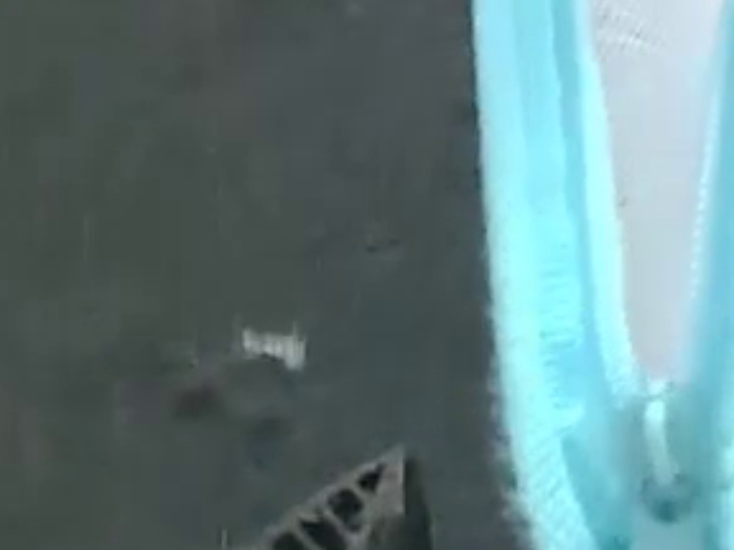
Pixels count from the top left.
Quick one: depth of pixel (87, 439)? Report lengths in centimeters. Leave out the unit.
26.0
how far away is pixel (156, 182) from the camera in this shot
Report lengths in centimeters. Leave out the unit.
29.7
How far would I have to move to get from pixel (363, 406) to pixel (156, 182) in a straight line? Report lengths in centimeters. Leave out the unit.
7.9
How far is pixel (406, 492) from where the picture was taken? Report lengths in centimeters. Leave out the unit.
13.0
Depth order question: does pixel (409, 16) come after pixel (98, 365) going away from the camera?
yes
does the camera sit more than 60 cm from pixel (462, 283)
no
